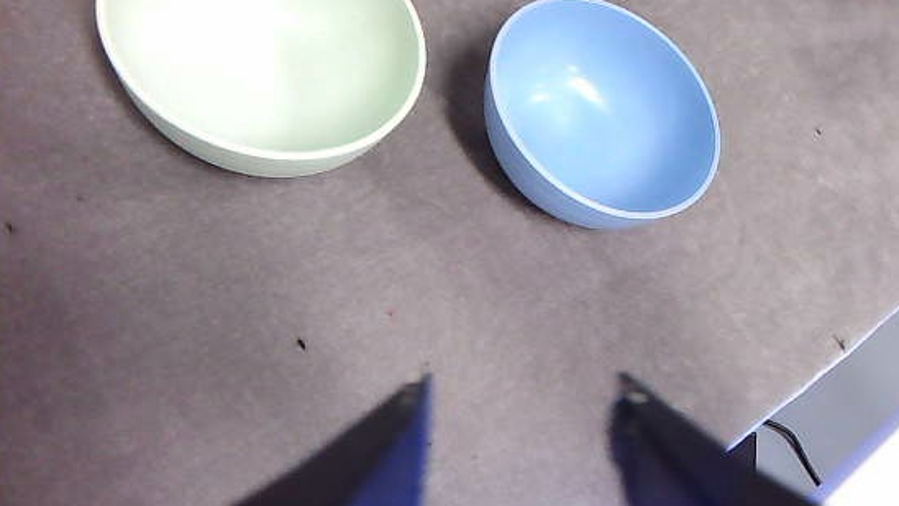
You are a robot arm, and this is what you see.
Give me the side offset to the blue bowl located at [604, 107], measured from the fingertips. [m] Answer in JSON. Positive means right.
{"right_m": 0.048}
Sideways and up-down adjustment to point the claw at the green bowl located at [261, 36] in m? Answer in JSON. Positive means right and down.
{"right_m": -0.134, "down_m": -0.039}
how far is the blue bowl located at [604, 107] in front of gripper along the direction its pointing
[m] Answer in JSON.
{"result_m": 0.347}
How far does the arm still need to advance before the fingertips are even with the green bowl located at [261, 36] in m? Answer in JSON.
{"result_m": 0.291}
